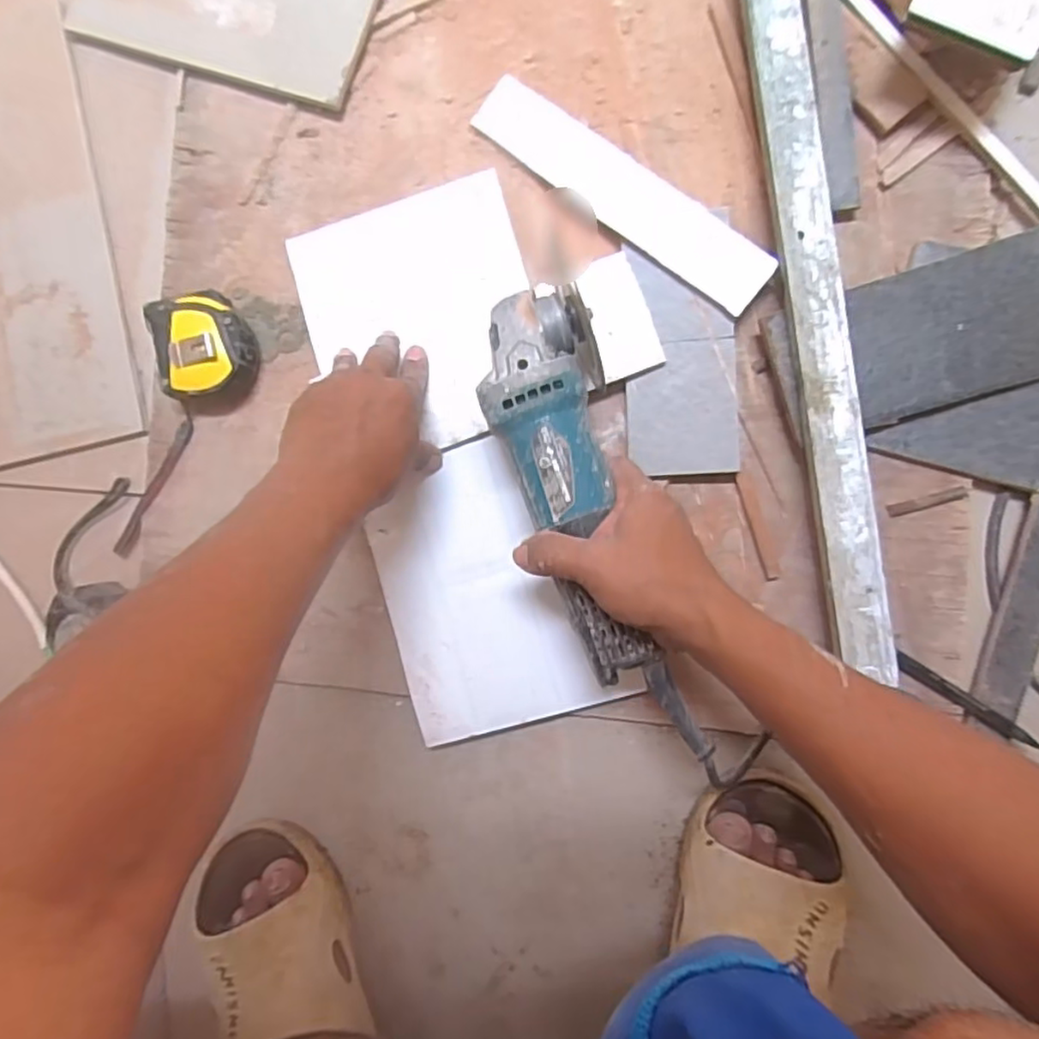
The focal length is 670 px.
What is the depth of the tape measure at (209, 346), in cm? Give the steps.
Opposite edges: (153, 346), (259, 346)
Physical span ≈ 8.0 cm
Span in the image = 259 − 153 = 106 px
Depth = focal length × physical span ÷ span in the image = 670 × 8.0 ÷ 106 = 50.6 cm
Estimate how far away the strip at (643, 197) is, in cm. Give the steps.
Opposite edges: (486, 97), (759, 290)
Physical span ≈ 23.7 cm
Span in the image = √((759 − 486)² + (290 − 97)²) = 334 px
Depth = focal length × physical span ÷ span in the image = 670 × 23.7 ÷ 334 = 47.5 cm
